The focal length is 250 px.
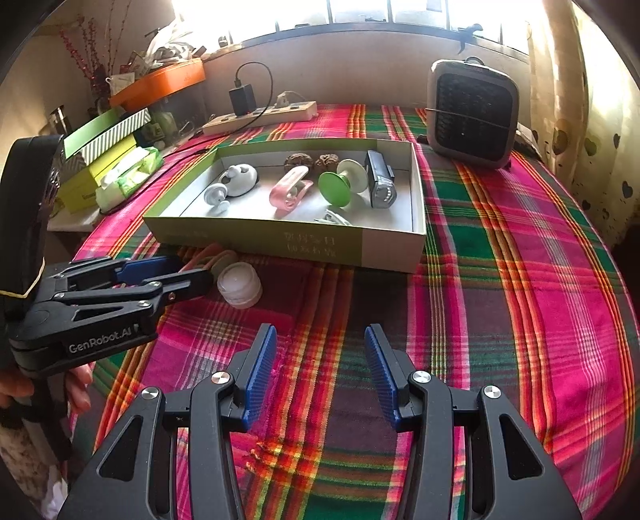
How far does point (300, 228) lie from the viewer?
15.0 cm

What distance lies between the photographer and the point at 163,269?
6.73 inches

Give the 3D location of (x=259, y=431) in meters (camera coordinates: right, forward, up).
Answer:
(-0.031, 0.106, -0.086)

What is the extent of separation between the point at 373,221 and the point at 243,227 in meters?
0.102

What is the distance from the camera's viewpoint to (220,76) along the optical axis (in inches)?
19.19

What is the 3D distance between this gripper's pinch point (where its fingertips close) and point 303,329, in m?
0.017

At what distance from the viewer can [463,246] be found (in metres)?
0.168

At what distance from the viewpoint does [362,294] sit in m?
0.154

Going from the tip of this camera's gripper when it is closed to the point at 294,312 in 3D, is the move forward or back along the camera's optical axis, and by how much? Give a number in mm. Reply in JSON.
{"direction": "forward", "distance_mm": 22}

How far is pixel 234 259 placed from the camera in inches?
6.82

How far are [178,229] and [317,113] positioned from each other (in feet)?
1.281

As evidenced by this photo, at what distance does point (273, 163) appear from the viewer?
27.5 cm

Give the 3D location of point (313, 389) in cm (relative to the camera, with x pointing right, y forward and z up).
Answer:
(-0.2, 11.9, -6.4)

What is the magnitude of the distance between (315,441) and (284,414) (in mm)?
22

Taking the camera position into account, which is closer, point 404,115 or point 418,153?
point 418,153

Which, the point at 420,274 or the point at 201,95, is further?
the point at 201,95

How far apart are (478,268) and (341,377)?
4.88 inches

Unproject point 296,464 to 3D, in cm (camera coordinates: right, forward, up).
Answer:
(-1.0, 9.3, -9.7)

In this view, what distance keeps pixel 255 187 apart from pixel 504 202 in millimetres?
271

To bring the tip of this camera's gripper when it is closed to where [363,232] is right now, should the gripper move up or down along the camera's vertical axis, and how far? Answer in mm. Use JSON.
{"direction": "up", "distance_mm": 57}

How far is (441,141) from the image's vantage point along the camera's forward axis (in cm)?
24.8

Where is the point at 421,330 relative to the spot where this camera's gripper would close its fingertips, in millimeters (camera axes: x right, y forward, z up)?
(60, 3, 0)

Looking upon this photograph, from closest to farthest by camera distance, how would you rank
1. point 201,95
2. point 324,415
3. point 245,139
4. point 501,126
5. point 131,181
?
point 324,415 < point 501,126 < point 131,181 < point 245,139 < point 201,95

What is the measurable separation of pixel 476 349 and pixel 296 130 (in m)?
0.392

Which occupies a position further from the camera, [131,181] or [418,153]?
[131,181]

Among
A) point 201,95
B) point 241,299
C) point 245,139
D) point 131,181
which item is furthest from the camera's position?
point 201,95

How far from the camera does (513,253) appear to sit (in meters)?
0.157
